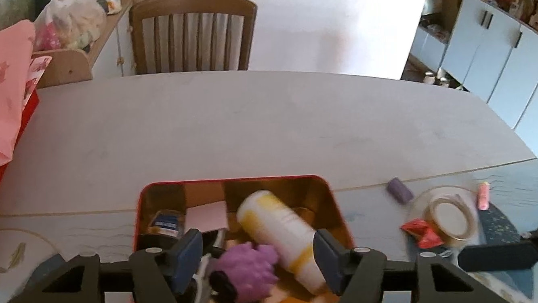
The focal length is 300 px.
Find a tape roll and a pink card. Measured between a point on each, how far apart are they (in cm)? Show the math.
Tape roll: at (449, 219), depth ~ 32.7 cm
Pink card: at (207, 215), depth ~ 29.1 cm
Difference across the image ~ 29.6 cm
Depth difference = 32.7 - 29.1 = 3.6 cm
Straight-line distance = sqrt(difference across the image**2 + depth difference**2) = sqrt(29.6**2 + 3.6**2) = 29.8 cm
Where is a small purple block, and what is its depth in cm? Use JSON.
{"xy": [399, 191], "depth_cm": 36.6}
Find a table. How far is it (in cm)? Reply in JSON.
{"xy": [241, 128], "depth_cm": 44.1}
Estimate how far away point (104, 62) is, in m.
0.610
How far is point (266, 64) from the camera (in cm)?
125.0
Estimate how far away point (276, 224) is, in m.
0.265
